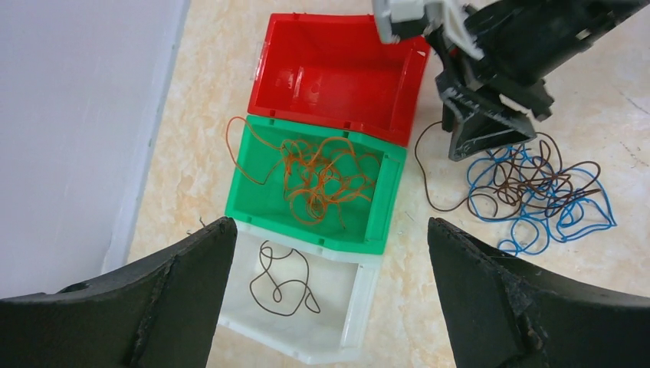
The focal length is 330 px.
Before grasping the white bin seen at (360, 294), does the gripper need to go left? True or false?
False.
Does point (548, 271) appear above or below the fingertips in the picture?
Below.
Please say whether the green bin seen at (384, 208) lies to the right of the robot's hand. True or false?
True.
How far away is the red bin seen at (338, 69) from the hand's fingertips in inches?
12.8 in.
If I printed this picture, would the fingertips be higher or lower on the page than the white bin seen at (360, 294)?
Higher.
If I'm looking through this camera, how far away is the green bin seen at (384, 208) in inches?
14.2 in.
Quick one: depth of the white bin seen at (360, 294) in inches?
14.2 in.
